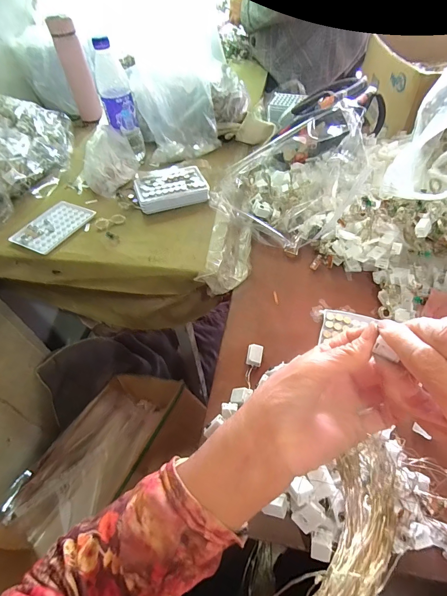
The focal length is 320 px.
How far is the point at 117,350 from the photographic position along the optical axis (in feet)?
2.881

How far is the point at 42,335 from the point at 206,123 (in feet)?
2.852

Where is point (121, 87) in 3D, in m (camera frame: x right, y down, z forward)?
(-0.216, -0.443, 0.676)

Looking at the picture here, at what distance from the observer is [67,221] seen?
617mm

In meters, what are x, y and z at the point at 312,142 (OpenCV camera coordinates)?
(0.185, -0.322, 0.663)

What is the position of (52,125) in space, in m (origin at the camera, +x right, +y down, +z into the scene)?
(-0.427, -0.431, 0.801)

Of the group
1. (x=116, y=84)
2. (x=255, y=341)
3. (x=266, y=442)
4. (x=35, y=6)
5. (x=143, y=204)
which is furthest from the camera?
(x=35, y=6)

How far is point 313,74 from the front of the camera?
3.747 feet

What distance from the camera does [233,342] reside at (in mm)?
455

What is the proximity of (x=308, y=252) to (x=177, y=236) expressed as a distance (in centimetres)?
23.4

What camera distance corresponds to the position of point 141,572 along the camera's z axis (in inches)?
8.29

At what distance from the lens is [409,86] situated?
2.291ft

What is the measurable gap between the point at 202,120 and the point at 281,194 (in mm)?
290

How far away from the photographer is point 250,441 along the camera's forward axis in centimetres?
20.8

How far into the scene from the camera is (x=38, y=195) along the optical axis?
0.687m

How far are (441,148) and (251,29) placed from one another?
3.105 feet

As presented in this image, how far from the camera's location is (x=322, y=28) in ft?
3.380

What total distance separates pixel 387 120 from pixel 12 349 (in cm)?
101.1

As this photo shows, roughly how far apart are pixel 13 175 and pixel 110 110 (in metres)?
0.246

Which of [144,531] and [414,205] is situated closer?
[144,531]

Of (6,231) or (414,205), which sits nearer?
(414,205)

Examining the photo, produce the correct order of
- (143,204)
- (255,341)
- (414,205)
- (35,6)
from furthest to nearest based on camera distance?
(35,6) > (143,204) > (414,205) > (255,341)

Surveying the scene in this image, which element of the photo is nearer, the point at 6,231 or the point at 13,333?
the point at 6,231
